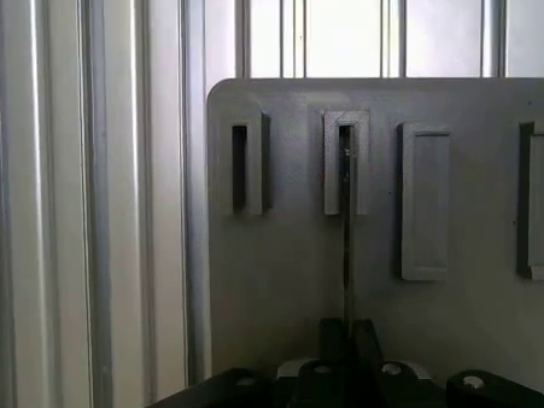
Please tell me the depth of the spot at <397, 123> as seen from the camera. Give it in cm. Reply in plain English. I'd estimate 17.6cm.
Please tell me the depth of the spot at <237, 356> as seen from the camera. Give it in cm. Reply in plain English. I'd estimate 18.9cm.
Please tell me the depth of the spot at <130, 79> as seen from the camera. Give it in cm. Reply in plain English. I'd estimate 19.2cm.
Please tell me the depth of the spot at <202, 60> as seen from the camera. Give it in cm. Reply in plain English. I'd estimate 19.1cm.
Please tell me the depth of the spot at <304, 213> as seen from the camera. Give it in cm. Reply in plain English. I'd estimate 18.2cm.
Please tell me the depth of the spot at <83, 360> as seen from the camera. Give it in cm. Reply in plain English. I'd estimate 20.3cm.
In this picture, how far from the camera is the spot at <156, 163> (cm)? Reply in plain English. About 19.5cm from the camera.
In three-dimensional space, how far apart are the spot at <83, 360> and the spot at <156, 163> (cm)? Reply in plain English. About 8.7cm apart.
